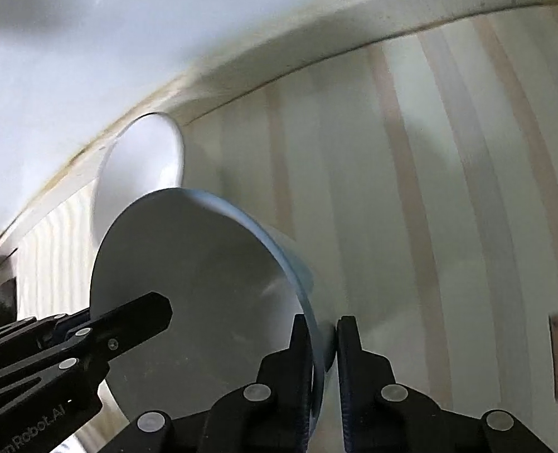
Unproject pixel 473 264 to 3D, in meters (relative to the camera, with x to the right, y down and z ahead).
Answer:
(0.097, 0.019, 0.153)

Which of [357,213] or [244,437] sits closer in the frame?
[244,437]

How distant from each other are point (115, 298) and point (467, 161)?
0.194m

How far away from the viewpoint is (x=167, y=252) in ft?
0.528

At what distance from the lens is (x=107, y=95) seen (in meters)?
0.231

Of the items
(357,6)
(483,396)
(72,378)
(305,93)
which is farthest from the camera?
(305,93)

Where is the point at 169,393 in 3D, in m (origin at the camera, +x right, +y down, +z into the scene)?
(-0.058, 0.083, 0.154)

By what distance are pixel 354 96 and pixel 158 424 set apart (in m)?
0.200

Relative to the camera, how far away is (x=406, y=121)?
183 mm

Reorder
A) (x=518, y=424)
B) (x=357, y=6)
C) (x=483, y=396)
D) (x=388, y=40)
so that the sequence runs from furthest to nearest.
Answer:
(x=388, y=40) > (x=357, y=6) > (x=483, y=396) > (x=518, y=424)

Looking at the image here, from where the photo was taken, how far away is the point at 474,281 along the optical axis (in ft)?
0.498

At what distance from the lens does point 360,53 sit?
0.204 meters

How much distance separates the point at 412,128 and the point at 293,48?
3.59 inches

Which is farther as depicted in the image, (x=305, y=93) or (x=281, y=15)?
(x=305, y=93)

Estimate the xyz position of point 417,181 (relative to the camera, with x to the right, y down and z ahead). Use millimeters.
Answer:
(74, -25, 176)

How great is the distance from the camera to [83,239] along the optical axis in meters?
0.355

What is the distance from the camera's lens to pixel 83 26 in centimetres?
15.9

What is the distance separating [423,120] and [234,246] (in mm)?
125

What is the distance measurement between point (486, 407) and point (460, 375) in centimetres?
2.3

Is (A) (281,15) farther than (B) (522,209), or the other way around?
(A) (281,15)

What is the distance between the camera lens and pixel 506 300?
0.141m

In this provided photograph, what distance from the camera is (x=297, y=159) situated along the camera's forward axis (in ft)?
0.713

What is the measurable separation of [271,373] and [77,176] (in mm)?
342
